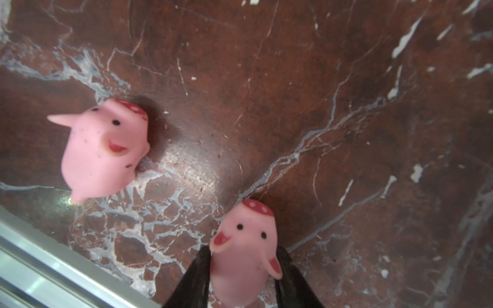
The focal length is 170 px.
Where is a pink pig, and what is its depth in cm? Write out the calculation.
Location: (106, 148)
Opposite edges: (94, 107), (117, 191)
Apparent size = √((117 − 94)² + (191 − 107)²) = 87 px
Real size ≈ 4.0 cm
Distance = focal length × real size / apparent size = 170 × 4.0 / 87 = 7.8 cm
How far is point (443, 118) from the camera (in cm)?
8.5
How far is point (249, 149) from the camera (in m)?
0.096
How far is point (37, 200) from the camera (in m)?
0.114
